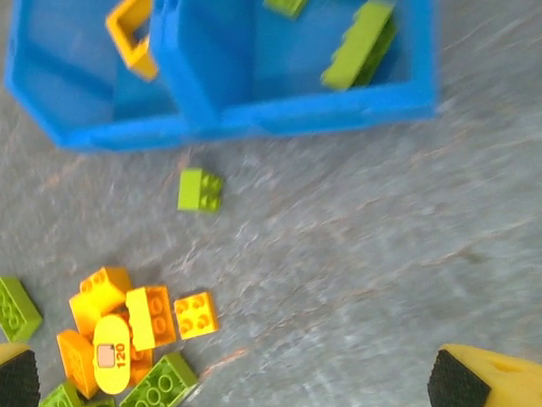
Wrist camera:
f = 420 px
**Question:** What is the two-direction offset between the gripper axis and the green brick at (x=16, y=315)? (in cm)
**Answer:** left by 21.7 cm, down by 21.1 cm

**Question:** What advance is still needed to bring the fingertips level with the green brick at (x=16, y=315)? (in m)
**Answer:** around 0.260 m

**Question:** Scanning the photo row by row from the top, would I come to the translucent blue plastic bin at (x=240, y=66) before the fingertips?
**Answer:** yes

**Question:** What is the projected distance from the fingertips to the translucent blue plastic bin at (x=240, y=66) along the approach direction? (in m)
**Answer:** around 0.285 m

